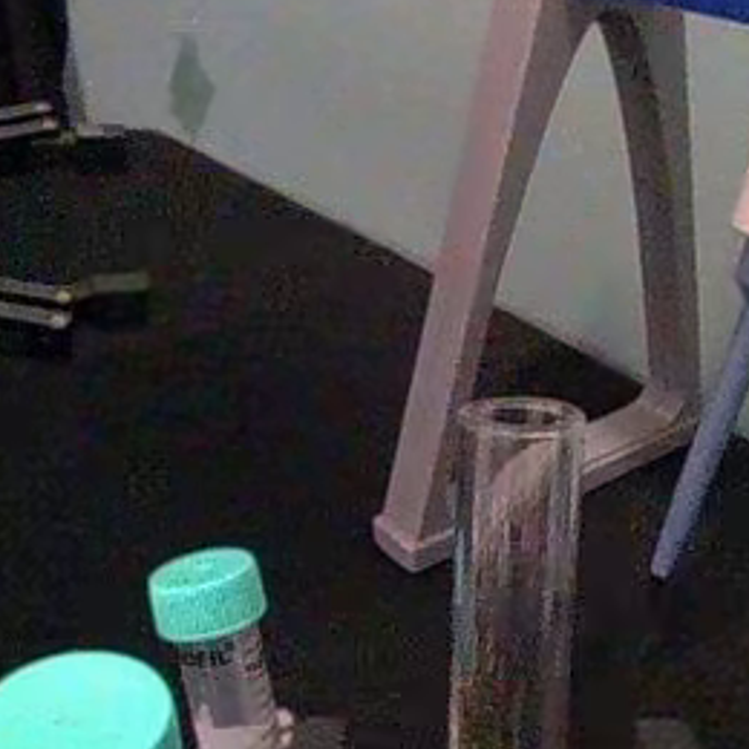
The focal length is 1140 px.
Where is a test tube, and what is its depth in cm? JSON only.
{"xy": [519, 445], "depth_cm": 15.3}
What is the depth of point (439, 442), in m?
0.399
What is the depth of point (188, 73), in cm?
82.3
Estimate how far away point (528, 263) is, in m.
0.588
